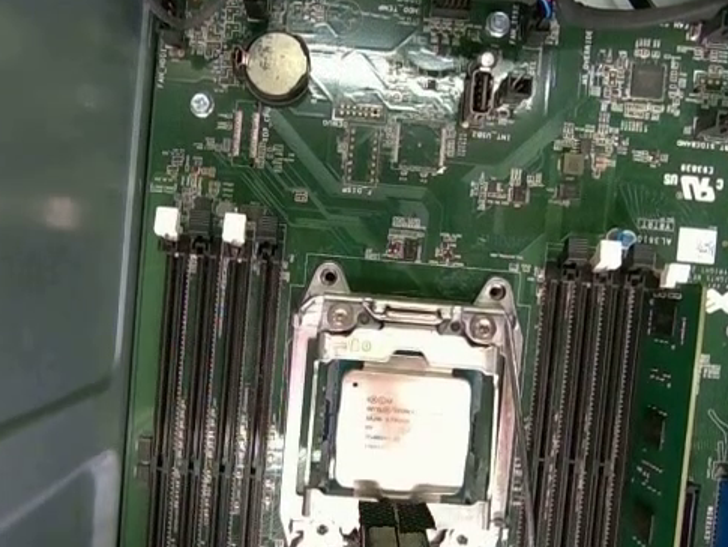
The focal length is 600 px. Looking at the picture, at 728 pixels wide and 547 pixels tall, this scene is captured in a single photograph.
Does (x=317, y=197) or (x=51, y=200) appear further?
(x=317, y=197)

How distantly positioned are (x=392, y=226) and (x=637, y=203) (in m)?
0.082

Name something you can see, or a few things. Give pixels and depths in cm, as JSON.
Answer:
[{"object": "green board", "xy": [374, 152], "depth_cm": 19.7}, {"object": "cover plate", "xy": [397, 320], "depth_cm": 19.2}, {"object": "chip", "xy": [404, 411], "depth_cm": 18.9}]

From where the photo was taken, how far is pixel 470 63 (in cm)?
19.8

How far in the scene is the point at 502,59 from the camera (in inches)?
7.81

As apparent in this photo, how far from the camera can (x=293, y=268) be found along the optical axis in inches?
7.72

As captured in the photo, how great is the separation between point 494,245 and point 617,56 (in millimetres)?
75

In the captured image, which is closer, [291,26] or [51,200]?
[51,200]

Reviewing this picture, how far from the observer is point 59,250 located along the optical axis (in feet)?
0.484

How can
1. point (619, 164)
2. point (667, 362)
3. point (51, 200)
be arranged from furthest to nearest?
point (619, 164) > point (667, 362) > point (51, 200)

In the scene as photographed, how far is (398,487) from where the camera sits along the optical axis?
189mm

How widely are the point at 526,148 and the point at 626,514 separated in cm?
12.5

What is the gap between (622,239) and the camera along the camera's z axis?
0.190m

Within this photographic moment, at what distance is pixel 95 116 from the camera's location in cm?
16.3

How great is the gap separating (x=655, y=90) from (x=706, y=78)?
0.059 ft

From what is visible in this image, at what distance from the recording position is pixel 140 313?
0.193 meters

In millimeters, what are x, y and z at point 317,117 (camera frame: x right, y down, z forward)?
(-15, -51, 197)

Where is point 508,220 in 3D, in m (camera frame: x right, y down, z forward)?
(0.048, -0.018, 0.198)
